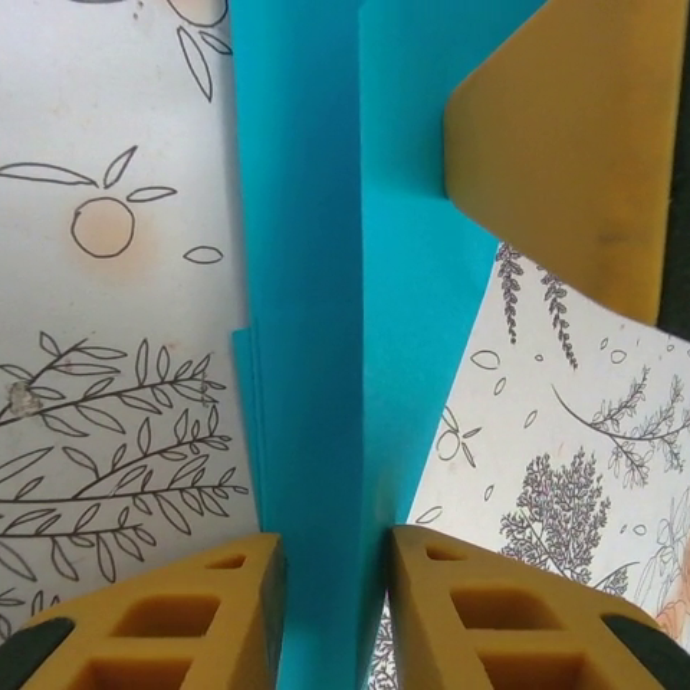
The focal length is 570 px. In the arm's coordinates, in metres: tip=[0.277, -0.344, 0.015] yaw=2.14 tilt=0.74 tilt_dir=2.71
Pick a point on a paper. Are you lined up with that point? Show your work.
Paper: pixel (59, 449)
Where the gripper would land if lowered vertically: (334, 556)
Gap right in the image ≈ -0.040 m
Gap up in the image ≈ 0.023 m
Image right, in the arm's axes = (cos(yaw), sin(yaw)) = (cos(2.14), sin(2.14)) = (-0.539, 0.842)
Image up, in the arm's axes = (-sin(yaw), cos(yaw)) = (-0.842, -0.539)
Move = gap right · image right + gap up · image up = -0.040 · (-0.539, 0.842) + 0.023 · (-0.842, -0.539) = (0.002, -0.046) m
Target = tip + move = (0.277, -0.344) + (0.002, -0.046) = (0.279, -0.390) m
Distance to move = √(0.002² + (-0.046)²) = 0.046 m
Lined up (within 0.02 m)? 0.046 ≥ 0.02, so no
